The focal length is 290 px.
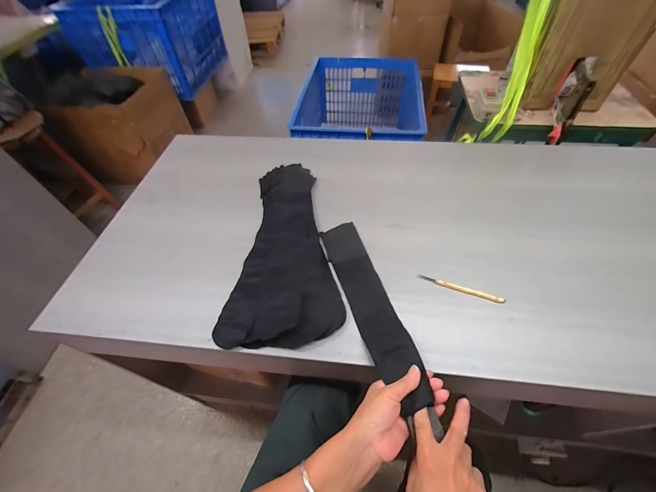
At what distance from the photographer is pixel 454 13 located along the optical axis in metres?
2.026

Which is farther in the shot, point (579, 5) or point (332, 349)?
point (579, 5)

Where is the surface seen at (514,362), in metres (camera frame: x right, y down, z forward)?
(0.286, 0.178, 0.438)

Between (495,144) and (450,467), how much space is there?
797mm

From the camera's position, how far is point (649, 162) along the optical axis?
2.515 ft

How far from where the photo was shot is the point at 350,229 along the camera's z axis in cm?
60.5

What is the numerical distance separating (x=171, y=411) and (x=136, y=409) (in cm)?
16.2

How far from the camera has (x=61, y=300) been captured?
516mm

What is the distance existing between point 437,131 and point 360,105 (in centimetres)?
62.9

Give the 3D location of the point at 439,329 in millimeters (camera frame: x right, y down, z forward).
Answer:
(181, 137, 466)

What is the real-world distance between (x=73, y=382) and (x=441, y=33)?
2526 millimetres

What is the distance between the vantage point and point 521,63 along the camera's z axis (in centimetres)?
74.1

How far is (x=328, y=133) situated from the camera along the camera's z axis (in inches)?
50.54

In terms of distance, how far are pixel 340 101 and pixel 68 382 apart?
1996 mm

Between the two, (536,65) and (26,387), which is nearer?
(536,65)

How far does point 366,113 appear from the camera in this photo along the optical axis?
1.958 metres

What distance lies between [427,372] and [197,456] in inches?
38.10

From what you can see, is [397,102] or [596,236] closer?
[596,236]

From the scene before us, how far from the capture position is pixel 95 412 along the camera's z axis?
3.451ft

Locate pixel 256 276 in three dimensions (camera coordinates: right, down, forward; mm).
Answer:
(-131, 55, 527)

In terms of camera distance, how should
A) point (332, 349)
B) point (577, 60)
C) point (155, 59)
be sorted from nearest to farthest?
point (332, 349) → point (577, 60) → point (155, 59)

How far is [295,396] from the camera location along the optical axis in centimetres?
53.0

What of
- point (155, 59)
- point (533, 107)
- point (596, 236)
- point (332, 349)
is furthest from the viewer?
point (155, 59)
